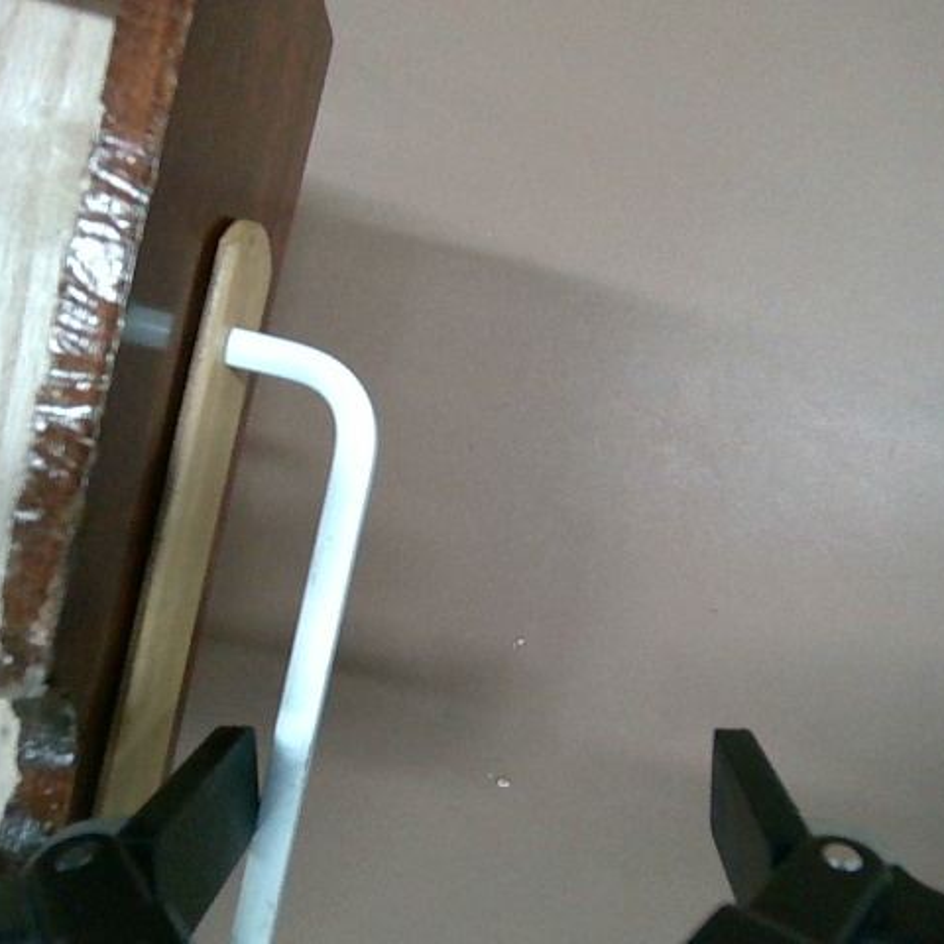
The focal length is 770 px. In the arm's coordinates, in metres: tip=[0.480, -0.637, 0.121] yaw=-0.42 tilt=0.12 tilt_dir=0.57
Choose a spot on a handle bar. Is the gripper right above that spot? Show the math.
Handle bar: pixel (337, 569)
Going straight down, the gripper lands at: (486, 646)
Offset right in the picture ≈ -0.027 m
Offset up in the picture ≈ 0.046 m
Picture right, in the arm's axes = (cos(yaw), sin(yaw)) = (cos(-0.42), sin(-0.42)) = (0.913, -0.408)
Picture up, in the arm's axes = (-sin(yaw), cos(yaw)) = (0.408, 0.913)
Move = offset right × picture right + offset up × picture up = -0.027 × (0.913, -0.408) + 0.046 × (0.408, 0.913) = (-0.006, 0.053) m
New position = tip + move = (0.480, -0.637) + (-0.006, 0.053) = (0.474, -0.584) m
Distance to move = √((-0.006)² + 0.053²) = 0.053 m
Lined up (within 0.02 m)? 0.053 ≥ 0.02, so no
